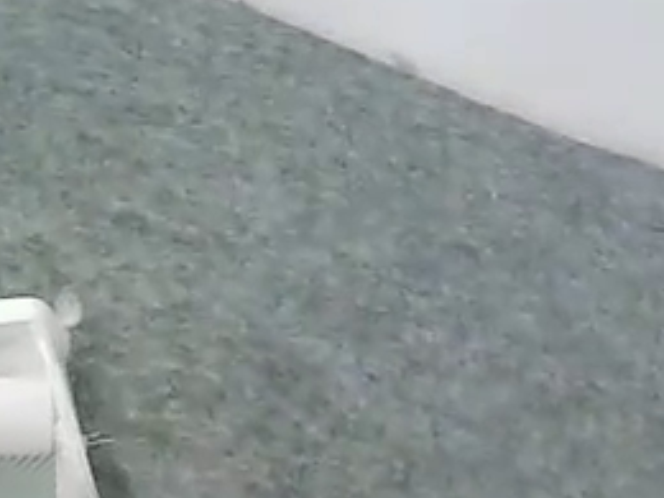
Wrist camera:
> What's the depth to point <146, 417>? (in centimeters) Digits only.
32
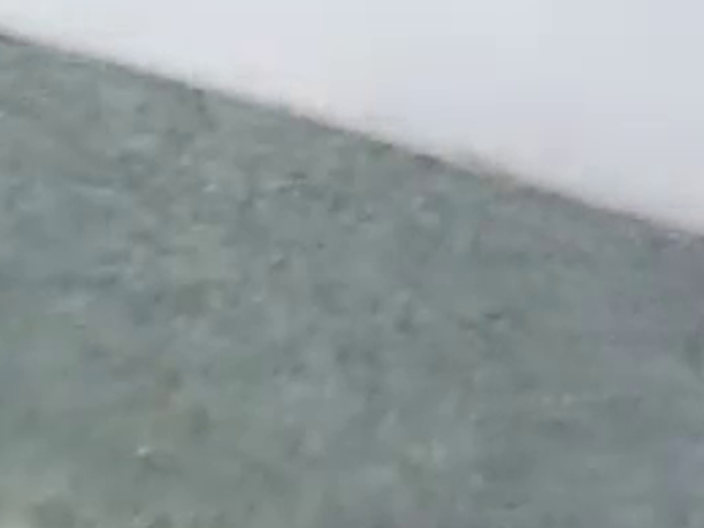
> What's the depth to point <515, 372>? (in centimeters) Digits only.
38
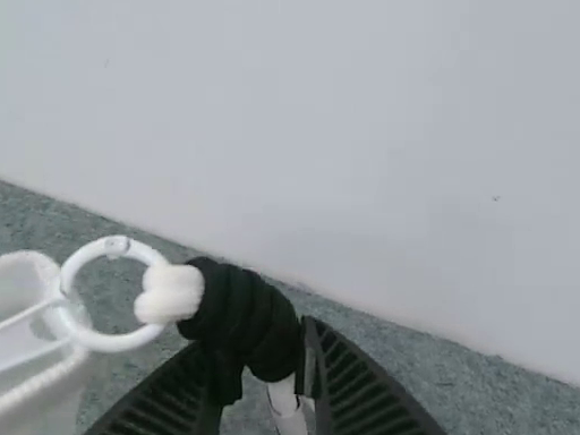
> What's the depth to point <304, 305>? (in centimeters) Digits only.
39
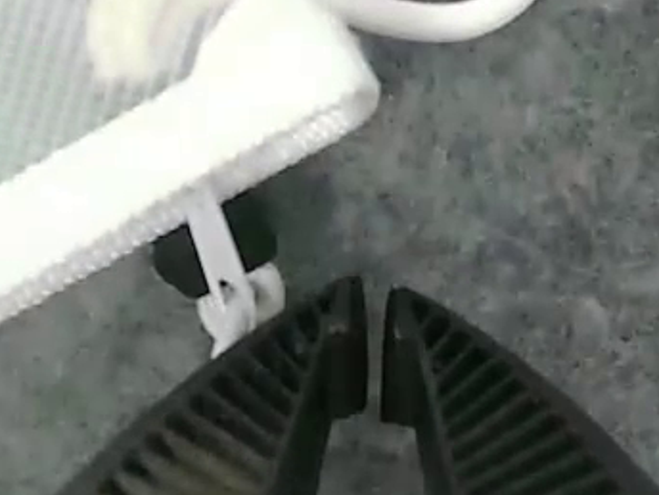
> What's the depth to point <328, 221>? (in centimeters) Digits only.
14
